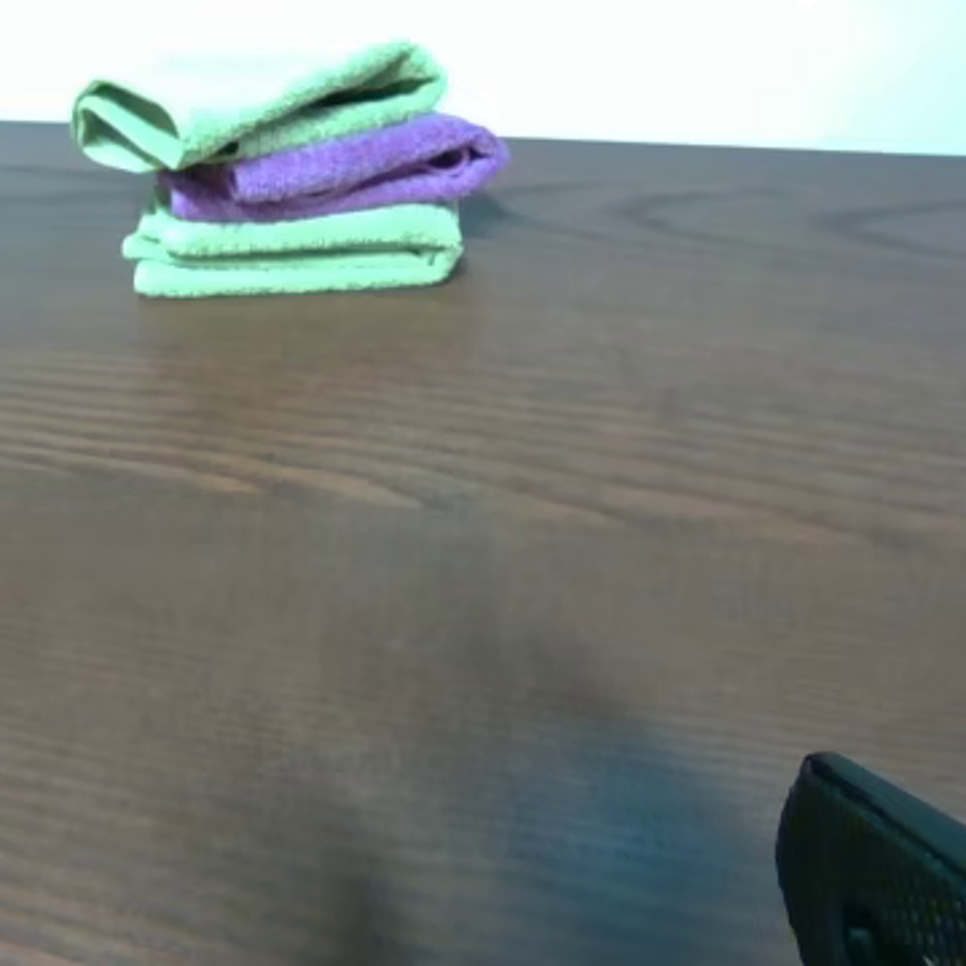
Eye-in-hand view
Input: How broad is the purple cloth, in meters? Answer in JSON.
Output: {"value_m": 0.032}
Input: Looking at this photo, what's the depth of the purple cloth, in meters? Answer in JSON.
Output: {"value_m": 0.413}
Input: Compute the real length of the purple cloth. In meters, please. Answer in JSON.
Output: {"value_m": 0.161}
